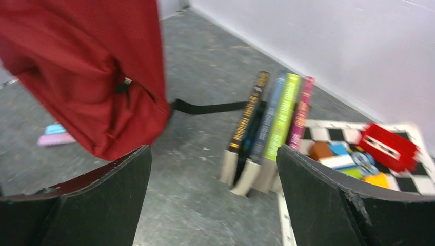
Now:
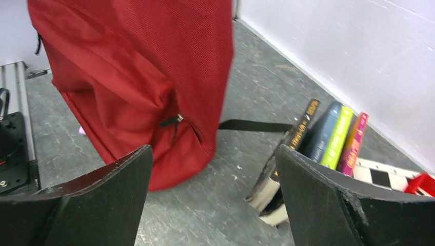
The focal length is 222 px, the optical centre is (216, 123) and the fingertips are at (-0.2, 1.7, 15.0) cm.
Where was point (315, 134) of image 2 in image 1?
[267, 103]
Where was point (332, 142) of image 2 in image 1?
[280, 107]
